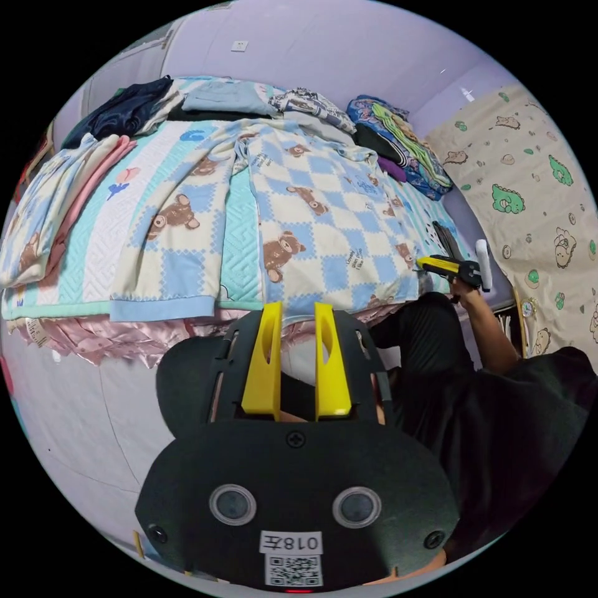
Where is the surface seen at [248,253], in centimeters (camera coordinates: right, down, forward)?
(-9.4, -9.2, 29.8)

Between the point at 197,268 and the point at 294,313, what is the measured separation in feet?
0.672

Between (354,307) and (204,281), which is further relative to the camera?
(354,307)

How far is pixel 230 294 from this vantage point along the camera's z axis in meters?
0.291

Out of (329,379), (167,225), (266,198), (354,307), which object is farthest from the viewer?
(354,307)

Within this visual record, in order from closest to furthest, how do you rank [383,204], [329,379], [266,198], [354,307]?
1. [329,379]
2. [266,198]
3. [354,307]
4. [383,204]

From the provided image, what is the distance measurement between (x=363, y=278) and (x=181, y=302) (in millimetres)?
398

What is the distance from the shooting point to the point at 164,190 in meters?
0.231

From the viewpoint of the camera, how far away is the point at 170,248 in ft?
0.759

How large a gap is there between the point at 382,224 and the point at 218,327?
571 mm

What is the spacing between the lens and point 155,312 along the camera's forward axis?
0.723 ft

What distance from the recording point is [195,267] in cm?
24.9

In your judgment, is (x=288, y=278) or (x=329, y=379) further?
(x=288, y=278)

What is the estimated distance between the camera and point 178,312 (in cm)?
23.6

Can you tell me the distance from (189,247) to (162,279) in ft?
0.224

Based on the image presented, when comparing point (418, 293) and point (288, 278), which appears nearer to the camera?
point (288, 278)

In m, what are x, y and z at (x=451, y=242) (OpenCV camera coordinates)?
(1.049, -0.432, 0.898)

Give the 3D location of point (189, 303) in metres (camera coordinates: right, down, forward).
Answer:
(-0.175, -0.001, 0.242)

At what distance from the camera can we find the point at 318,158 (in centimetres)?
51.9

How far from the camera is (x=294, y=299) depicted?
0.355 meters

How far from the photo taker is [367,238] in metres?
0.449

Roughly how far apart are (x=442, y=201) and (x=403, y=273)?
1.511m

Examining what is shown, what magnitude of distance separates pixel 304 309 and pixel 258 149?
490 millimetres
